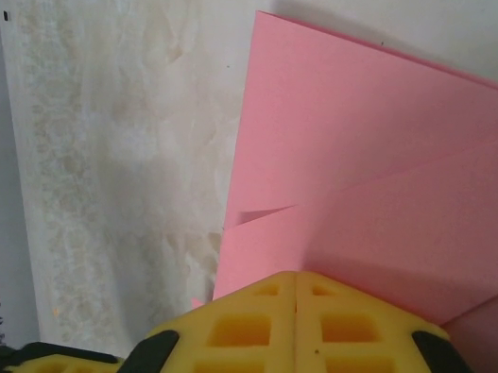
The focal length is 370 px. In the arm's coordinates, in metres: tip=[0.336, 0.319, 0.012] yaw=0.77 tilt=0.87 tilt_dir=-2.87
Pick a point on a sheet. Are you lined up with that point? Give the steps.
Sheet: pixel (390, 165)
Going straight down, the gripper lands at: (309, 286)
Offset right in the picture ≈ 0.026 m
Offset up in the picture ≈ 0.034 m
Picture right, in the arm's axes = (cos(yaw), sin(yaw)) = (cos(0.77), sin(0.77)) = (0.718, 0.696)
Picture up, in the arm's axes = (-sin(yaw), cos(yaw)) = (-0.696, 0.718)
Move = offset right × picture right + offset up × picture up = 0.026 × (0.718, 0.696) + 0.034 × (-0.696, 0.718) = (-0.005, 0.043) m
New position = tip + move = (0.336, 0.319) + (-0.005, 0.043) = (0.331, 0.362) m
Distance to move = √((-0.005)² + 0.043²) = 0.043 m
Lined up (within 0.02 m)? 0.043 ≥ 0.02, so no
